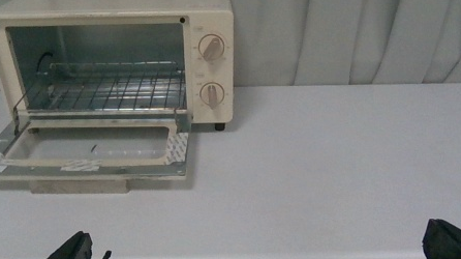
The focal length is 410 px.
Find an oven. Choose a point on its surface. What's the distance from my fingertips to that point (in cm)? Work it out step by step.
Where the fingertips would meet: at (240, 234), depth ≈ 10.0 cm
Oven: at (110, 74), depth ≈ 76.5 cm
Ahead = object depth − fingertip depth = 76.5 − 10.0 = 66.5 cm
Right of the fingertips ≈ -19.0 cm
Down from the fingertips ≈ -14.8 cm
Total distance = √(ahead² + right² + down²) = √(66.5² + (-19.0)² + (-14.8)²) = 70.7 cm
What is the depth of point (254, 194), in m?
0.543
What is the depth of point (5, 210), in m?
0.517
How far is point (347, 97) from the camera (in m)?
0.805
